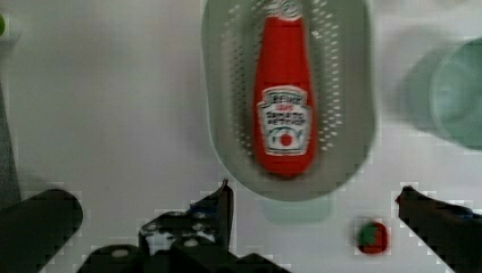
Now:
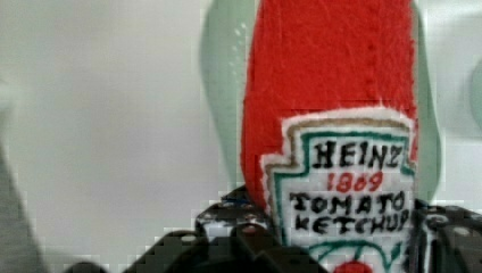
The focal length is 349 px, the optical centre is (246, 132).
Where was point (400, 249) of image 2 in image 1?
moved
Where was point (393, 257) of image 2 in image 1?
moved
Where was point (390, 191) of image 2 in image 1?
moved
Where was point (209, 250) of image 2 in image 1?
on the gripper
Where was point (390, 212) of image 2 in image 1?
moved
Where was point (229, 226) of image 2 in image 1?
moved
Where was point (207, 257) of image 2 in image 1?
on the gripper
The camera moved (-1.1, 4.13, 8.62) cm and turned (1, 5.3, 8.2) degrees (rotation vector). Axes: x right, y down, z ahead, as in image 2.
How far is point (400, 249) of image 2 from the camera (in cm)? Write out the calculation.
Same point in image 1: it moved, so can't triangulate
Depth ~ 11.8 cm
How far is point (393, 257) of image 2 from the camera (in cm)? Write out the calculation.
Same point in image 1: it moved, so can't triangulate
Depth ~ 11.6 cm
